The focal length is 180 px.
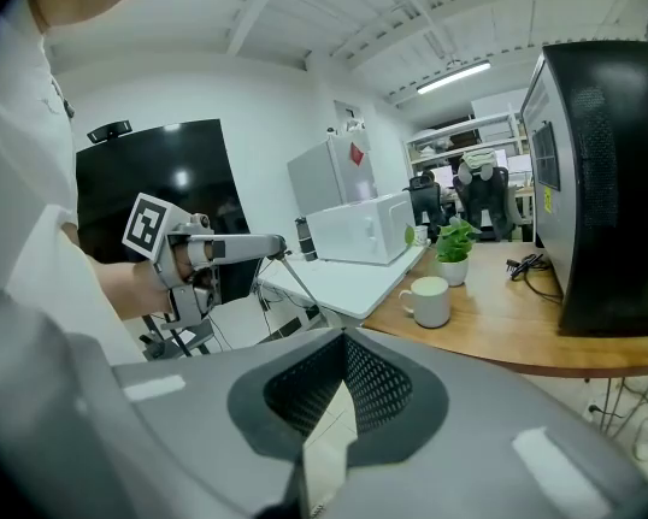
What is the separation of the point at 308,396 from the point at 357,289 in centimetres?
52.4

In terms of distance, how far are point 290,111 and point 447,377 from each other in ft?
6.504

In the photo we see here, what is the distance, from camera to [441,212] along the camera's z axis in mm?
1998

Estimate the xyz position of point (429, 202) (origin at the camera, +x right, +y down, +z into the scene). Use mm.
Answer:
(1321, -706, 1987)

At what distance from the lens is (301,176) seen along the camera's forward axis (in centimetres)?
140.6

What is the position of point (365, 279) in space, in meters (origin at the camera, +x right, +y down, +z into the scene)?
(0.146, 0.074, 0.633)

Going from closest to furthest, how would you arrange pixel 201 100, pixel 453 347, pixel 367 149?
pixel 453 347, pixel 201 100, pixel 367 149

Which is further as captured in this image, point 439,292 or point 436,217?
point 436,217

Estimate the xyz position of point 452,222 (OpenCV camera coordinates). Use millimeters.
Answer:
(365, -103, 437)

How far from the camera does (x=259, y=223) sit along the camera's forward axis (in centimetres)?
136.7

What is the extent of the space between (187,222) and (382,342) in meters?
0.254

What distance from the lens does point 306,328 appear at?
5.513ft

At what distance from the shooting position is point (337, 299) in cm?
57.2

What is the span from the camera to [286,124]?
1.387m

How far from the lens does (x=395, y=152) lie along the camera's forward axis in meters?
2.545

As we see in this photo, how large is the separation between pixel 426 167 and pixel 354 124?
1956 mm

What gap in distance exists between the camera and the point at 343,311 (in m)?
0.514

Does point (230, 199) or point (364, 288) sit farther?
point (230, 199)

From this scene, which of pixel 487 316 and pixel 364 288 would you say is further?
pixel 364 288

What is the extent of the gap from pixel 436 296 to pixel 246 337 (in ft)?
4.696

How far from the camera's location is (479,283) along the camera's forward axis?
41.4 cm

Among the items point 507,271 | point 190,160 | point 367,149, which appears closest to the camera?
point 507,271

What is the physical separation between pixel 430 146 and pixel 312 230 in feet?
11.235
